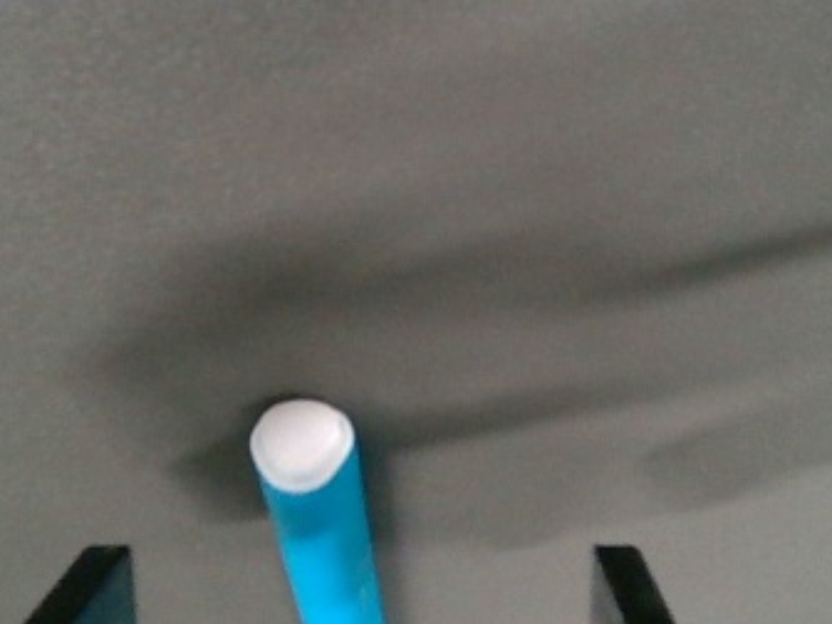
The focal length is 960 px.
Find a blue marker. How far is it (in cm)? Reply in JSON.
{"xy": [303, 439], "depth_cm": 13.8}
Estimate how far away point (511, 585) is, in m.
0.182
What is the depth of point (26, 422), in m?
0.143
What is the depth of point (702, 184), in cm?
11.3
